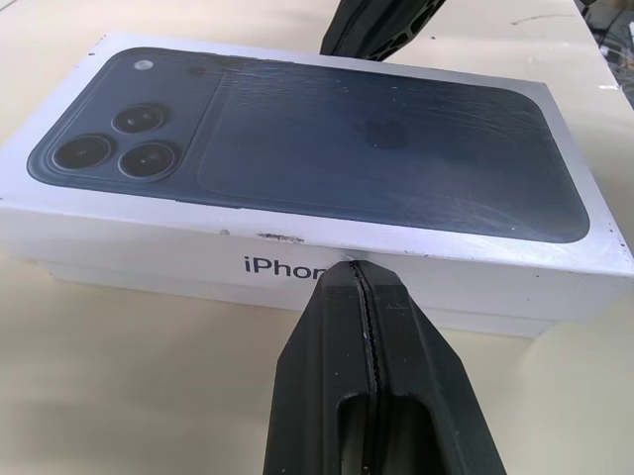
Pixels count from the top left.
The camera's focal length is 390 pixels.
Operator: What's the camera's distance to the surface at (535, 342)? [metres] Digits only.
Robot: 0.132
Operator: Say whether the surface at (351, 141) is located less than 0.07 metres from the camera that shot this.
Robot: No
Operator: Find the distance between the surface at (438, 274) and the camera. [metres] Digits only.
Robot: 0.100
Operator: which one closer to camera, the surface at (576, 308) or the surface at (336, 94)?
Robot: surface at (576, 308)
